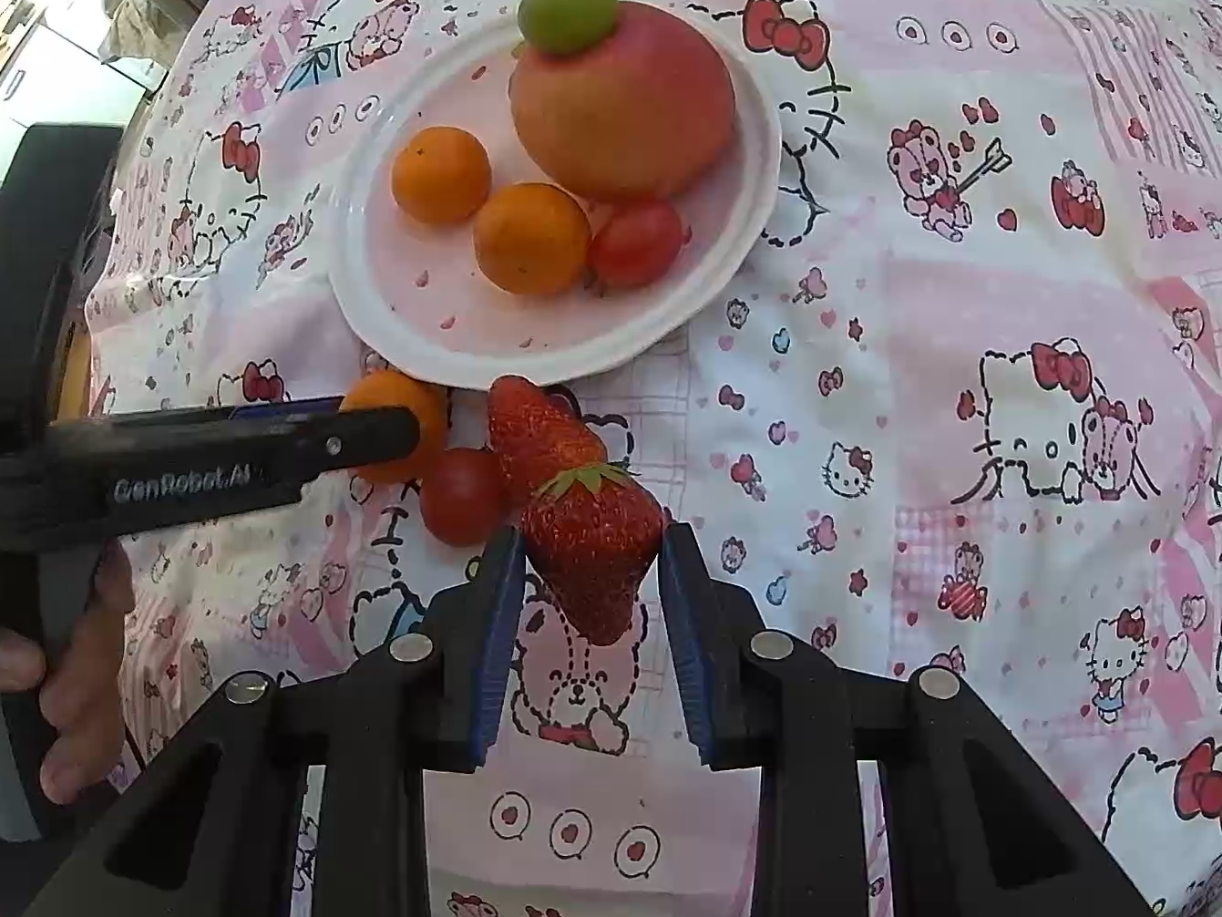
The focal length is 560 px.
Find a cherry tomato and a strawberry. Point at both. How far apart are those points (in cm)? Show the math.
Cherry tomato: at (636, 247), depth ~ 19.0 cm
Strawberry: at (590, 527), depth ~ 11.3 cm
Gap in the image plane ~ 8.0 cm
Depth gap = 19.0 - 11.3 = 7.7 cm
Total distance = sqrt(gap in the image plane**2 + depth gap**2) = sqrt(8.0**2 + 7.7**2) = 11.1 cm
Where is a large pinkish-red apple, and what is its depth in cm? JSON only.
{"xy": [631, 116], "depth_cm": 16.3}
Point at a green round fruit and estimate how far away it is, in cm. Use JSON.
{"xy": [569, 5], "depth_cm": 14.4}
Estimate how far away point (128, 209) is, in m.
0.328
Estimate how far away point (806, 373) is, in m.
0.176
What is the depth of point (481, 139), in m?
0.247
